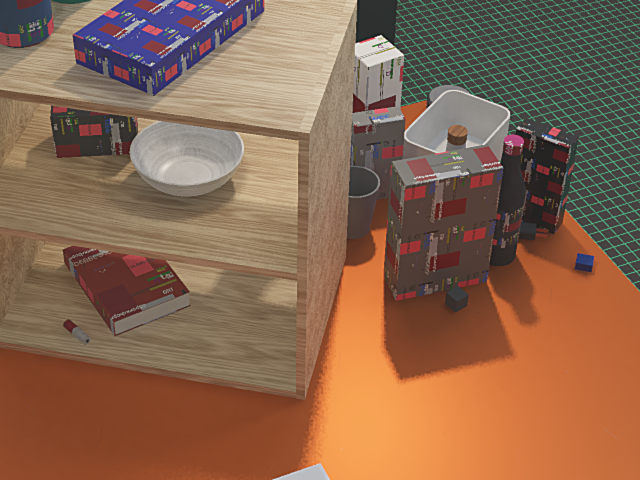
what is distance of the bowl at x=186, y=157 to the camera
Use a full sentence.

From where the picture was taken, the bowl at x=186, y=157 is about 6.2 ft away.

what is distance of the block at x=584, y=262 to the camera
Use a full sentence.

From where the picture was taken, the block at x=584, y=262 is about 6.8 ft away.

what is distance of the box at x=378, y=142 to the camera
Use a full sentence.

From where the picture was taken, the box at x=378, y=142 is about 7.0 ft away.

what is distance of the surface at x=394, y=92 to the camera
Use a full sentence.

From where the picture was taken, the surface at x=394, y=92 is about 7.3 ft away.

